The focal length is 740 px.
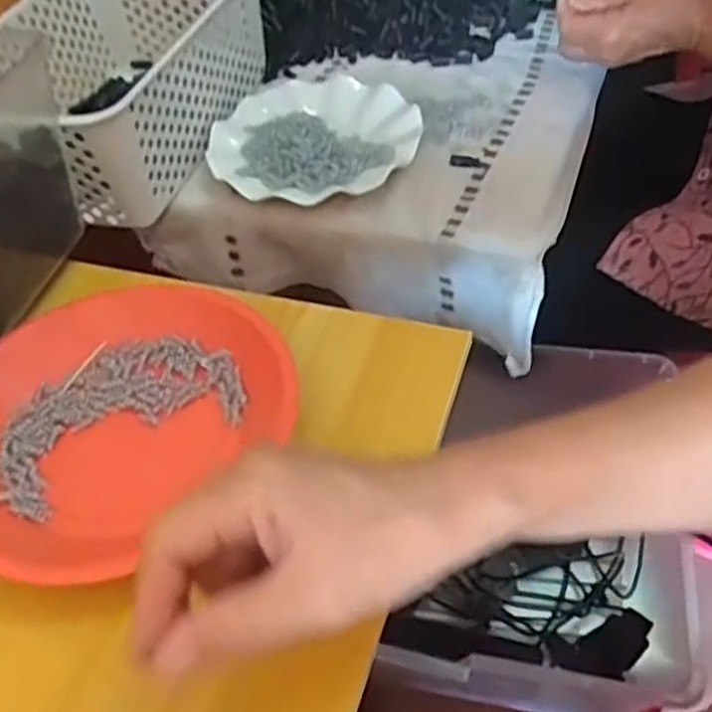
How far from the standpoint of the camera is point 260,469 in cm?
26.8

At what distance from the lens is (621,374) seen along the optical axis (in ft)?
2.133

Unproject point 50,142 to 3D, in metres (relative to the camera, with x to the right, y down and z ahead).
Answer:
(-0.199, -0.139, 0.482)

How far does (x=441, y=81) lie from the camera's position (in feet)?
2.346

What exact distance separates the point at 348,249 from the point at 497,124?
186 millimetres

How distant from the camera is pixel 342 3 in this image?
2.611 ft

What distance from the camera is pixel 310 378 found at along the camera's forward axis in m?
0.485

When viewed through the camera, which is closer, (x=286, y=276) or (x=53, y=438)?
(x=53, y=438)

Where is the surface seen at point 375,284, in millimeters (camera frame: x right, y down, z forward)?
(16, -60, 631)

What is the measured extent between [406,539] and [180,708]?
0.472 feet

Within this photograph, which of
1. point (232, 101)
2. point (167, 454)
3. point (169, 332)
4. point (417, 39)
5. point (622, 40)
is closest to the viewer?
point (167, 454)

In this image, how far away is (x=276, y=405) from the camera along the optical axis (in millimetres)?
413

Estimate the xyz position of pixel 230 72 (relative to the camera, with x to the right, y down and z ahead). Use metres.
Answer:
(-0.117, -0.264, 0.689)

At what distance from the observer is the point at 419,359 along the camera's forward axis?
0.466 metres

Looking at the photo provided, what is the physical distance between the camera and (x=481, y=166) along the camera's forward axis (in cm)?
62.1

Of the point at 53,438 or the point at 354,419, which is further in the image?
the point at 354,419

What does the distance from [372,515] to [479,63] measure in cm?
59.8

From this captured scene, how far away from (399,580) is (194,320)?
0.249m

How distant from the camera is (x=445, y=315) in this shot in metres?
0.634

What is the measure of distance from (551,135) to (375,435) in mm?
334

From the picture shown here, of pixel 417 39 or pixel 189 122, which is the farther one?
pixel 417 39

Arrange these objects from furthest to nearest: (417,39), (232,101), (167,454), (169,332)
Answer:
(417,39)
(232,101)
(169,332)
(167,454)

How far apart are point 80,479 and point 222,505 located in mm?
171
